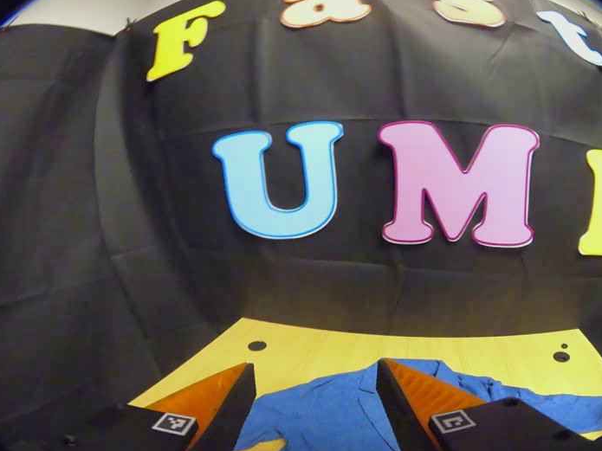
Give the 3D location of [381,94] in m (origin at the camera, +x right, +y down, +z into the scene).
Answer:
(0.169, -0.326, 0.522)

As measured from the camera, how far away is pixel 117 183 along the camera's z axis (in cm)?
74.0

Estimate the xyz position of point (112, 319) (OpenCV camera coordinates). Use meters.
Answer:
(-0.628, 0.334, 0.705)

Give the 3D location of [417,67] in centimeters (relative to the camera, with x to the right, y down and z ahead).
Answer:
(24.4, -39.6, 46.7)

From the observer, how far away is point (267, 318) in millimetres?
812

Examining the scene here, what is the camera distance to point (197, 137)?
26.72 inches

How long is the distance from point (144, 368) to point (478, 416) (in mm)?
1069

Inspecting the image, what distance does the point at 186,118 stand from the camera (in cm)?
66.9

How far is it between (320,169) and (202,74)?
0.456m

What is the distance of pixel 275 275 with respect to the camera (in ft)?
2.443

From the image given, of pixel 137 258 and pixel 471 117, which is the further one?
pixel 137 258

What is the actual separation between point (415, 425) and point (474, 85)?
0.650 m

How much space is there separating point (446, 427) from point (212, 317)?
946mm

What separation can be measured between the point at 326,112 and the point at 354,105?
65 millimetres

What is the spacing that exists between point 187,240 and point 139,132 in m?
0.426

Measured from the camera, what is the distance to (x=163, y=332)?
0.831 m

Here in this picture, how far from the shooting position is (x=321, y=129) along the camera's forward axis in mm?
588

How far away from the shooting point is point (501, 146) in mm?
445

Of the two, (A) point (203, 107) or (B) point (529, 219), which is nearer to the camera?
(B) point (529, 219)

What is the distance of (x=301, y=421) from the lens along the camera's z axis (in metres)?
0.399

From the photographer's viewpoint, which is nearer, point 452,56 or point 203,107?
point 452,56
